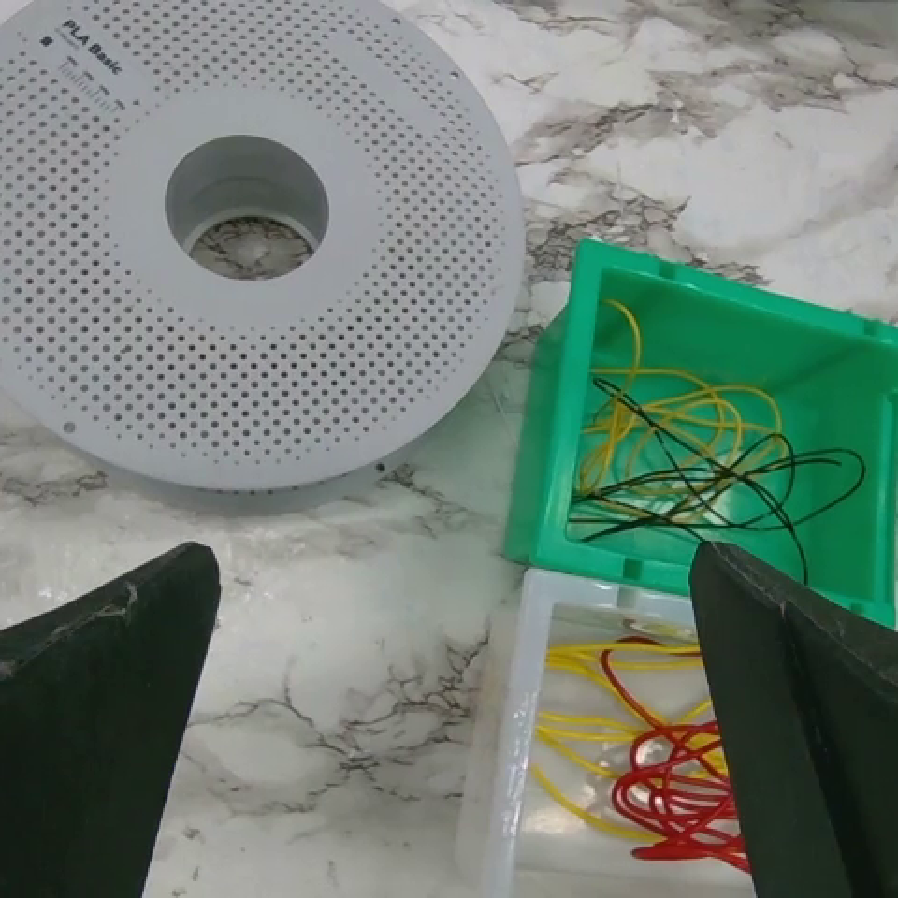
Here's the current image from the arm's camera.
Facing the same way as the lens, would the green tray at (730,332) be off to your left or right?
Right.

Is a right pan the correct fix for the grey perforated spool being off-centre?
No.

